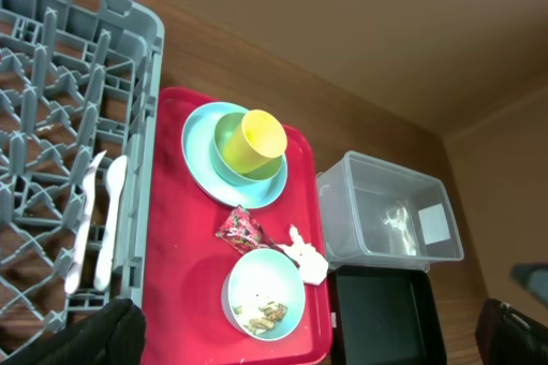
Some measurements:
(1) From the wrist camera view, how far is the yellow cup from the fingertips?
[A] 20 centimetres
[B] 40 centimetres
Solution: [B] 40 centimetres
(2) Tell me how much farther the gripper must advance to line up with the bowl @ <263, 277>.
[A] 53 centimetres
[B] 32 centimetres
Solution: [B] 32 centimetres
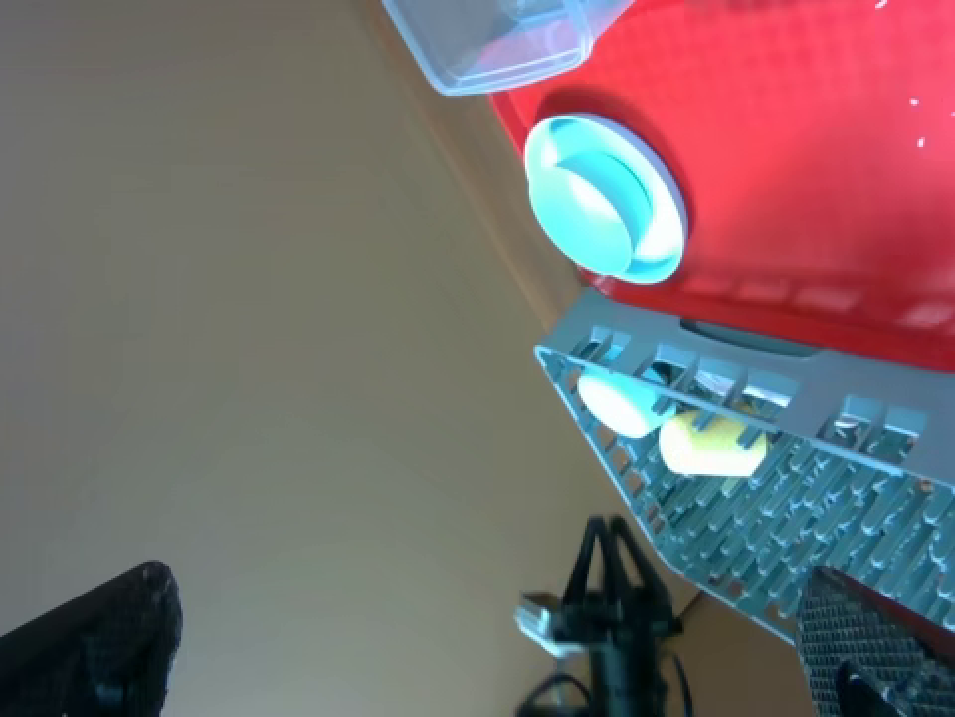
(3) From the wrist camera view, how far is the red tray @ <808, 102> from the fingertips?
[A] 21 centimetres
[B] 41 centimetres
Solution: [B] 41 centimetres
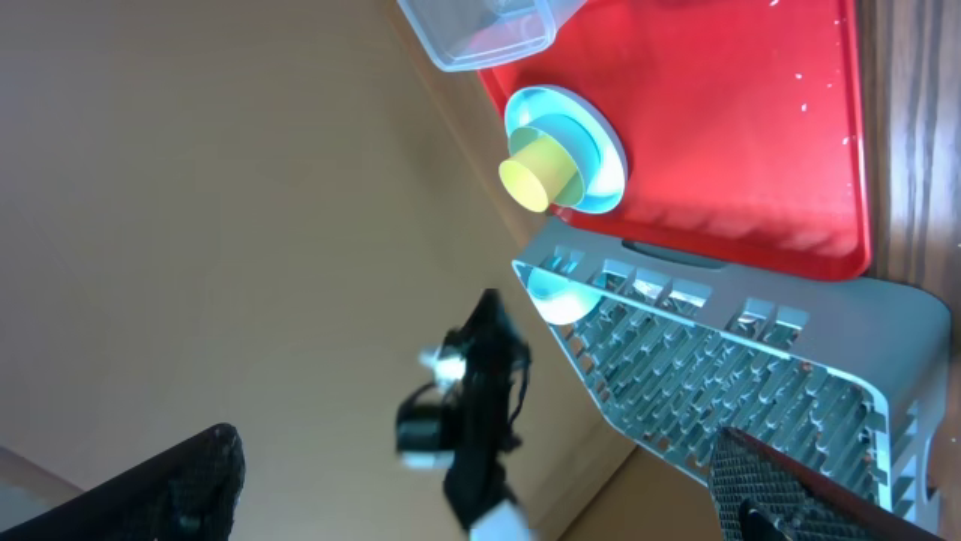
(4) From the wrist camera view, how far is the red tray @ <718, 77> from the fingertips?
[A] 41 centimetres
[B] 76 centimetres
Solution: [A] 41 centimetres
